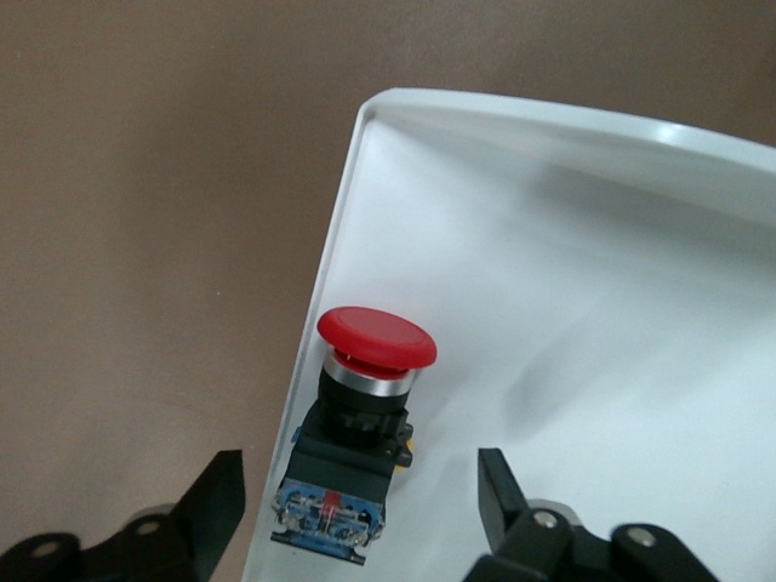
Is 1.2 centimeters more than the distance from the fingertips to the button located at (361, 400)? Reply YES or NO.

NO

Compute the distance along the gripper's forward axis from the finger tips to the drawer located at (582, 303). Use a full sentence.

Counting only the direction the gripper points, the drawer located at (582, 303) is ahead of the jaw tips by 2.0 centimeters.

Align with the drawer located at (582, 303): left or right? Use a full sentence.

Relative to my fingers, the drawer located at (582, 303) is on my right.

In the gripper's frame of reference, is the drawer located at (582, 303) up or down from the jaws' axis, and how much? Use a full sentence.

The TCP, moving up or down in the end effector's frame to center on the drawer located at (582, 303), needs to go 5.4 centimeters up.

